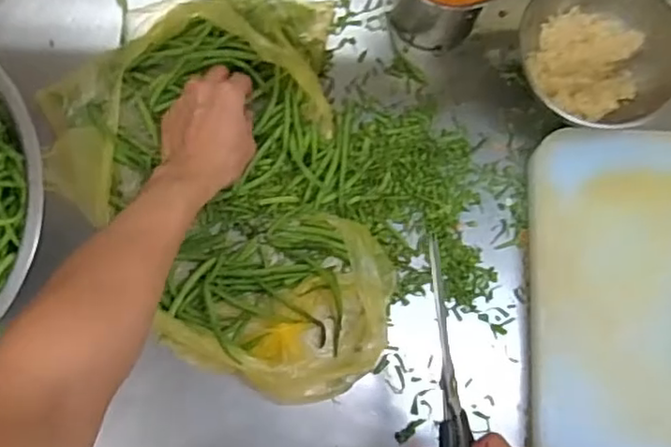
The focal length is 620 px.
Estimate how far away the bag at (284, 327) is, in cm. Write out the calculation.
Edge pixels: (179, 357), (369, 232)
True size ≈ 21.1 cm
Size in the image = √((369 − 179)² + (357 − 232)²) = 227 px
Depth = focal length × true size ÷ size in the image = 620 × 21.1 ÷ 227 = 57.6 cm
